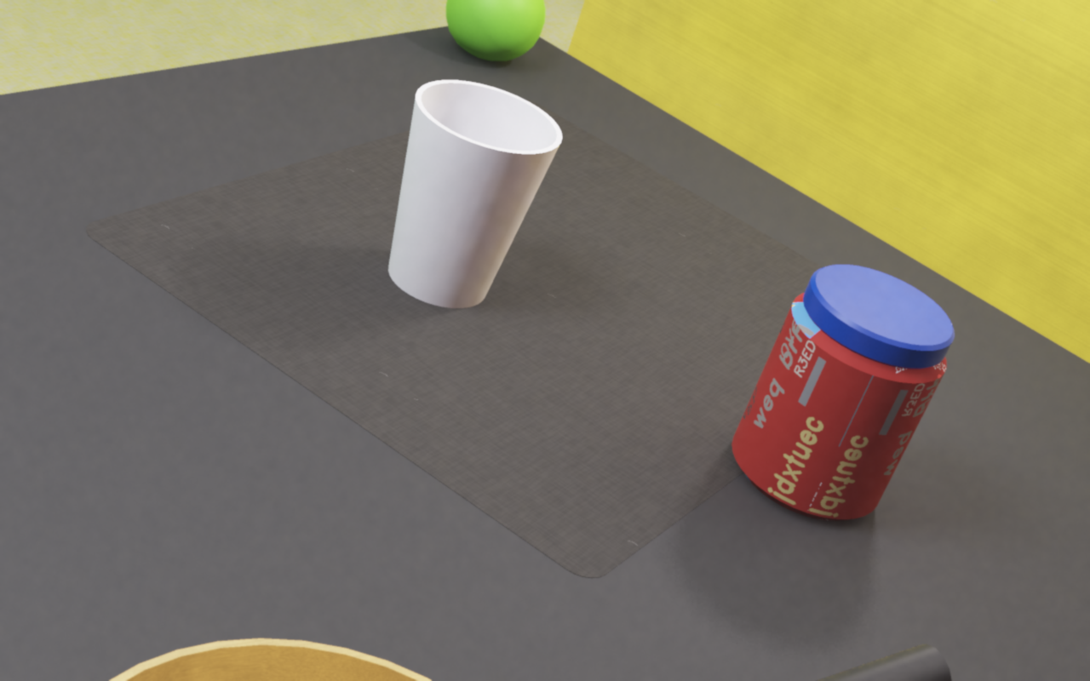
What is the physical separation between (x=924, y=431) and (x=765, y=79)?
0.50m

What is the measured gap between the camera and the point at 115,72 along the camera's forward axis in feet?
8.34

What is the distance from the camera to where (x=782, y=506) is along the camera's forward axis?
92.0 centimetres

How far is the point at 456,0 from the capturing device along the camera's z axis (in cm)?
130.5

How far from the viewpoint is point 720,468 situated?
934mm

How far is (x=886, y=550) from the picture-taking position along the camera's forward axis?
0.92 m

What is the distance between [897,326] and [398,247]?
29.3cm

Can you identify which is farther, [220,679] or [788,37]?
[788,37]

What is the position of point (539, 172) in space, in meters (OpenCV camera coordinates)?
(-0.003, -0.094, 0.954)

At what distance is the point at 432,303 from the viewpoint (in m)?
0.99

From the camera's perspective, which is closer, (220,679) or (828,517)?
(220,679)

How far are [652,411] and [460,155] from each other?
0.593 ft

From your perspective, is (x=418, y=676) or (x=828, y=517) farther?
(x=828, y=517)

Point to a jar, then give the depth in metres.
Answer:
(842, 392), 0.875 metres

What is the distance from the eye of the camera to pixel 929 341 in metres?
0.87

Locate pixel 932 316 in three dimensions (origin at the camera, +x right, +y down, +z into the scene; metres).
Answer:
(0.205, -0.013, 0.901)

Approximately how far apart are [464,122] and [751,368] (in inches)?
9.08

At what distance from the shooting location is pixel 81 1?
8.927 ft
